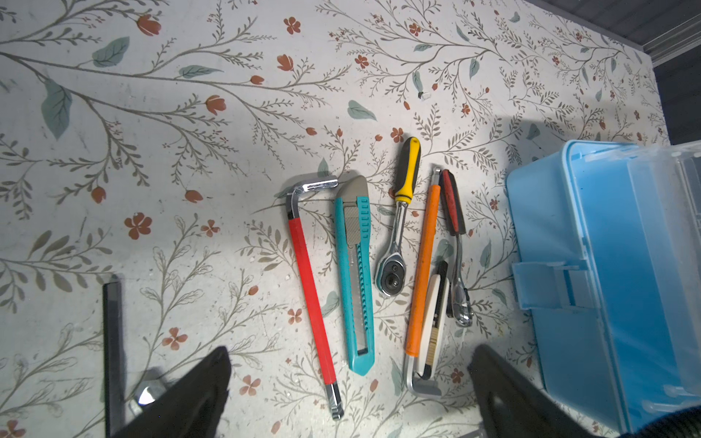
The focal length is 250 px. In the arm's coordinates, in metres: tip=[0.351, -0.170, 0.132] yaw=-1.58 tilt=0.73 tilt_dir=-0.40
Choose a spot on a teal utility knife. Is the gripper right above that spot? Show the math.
Teal utility knife: pixel (351, 199)
Going straight down, the gripper lands at: (301, 314)
Offset right in the image ≈ 0.037 m
Offset up in the image ≈ 0.090 m
Image right, in the arm's axes = (cos(yaw), sin(yaw)) = (cos(-1.58), sin(-1.58)) = (-0.009, -1.000)
Image up, in the arm's axes = (-sin(yaw), cos(yaw)) = (1.000, -0.009)
Move = offset right * image right + offset up * image up = 0.037 * (-0.009, -1.000) + 0.090 * (1.000, -0.009) = (0.090, -0.038) m
New position = tip + move = (0.351, -0.170) + (0.090, -0.038) = (0.441, -0.208) m
Distance to move = sqrt(0.090^2 + (-0.038)^2) = 0.098 m
Lined up (within 0.02 m)? 0.098 >= 0.02, so no
